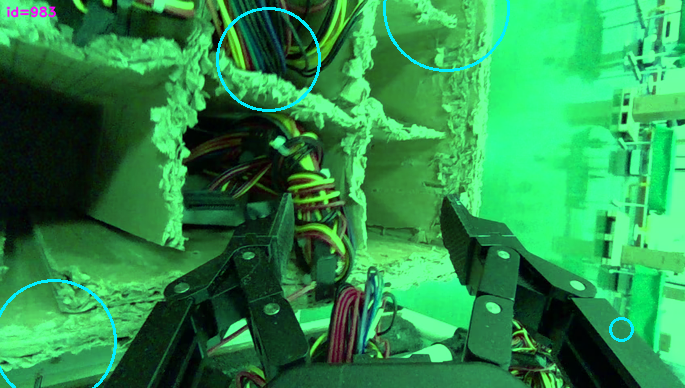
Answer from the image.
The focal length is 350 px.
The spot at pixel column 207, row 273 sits 4.2 inches from the camera.
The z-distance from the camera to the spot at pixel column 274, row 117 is 7.3 inches.
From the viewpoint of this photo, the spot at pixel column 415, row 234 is 11.4 inches away.
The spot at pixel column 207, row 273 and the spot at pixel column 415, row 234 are 8.2 inches apart.
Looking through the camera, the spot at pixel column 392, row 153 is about 12.0 inches away.
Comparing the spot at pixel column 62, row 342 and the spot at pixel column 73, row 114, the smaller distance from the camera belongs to the spot at pixel column 62, row 342.
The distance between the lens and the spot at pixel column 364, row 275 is 7.7 inches.
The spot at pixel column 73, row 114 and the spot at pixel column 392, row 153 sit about 10.0 inches from each other.
